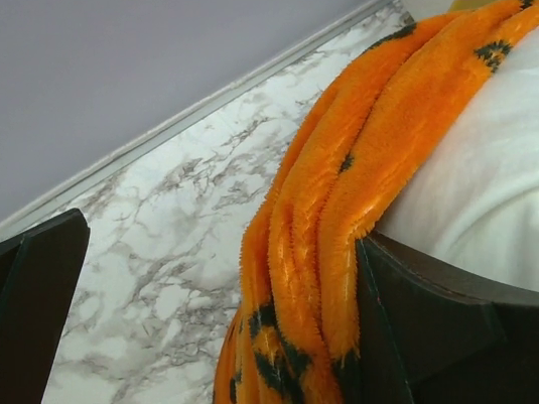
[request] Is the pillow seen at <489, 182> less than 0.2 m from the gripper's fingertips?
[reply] yes
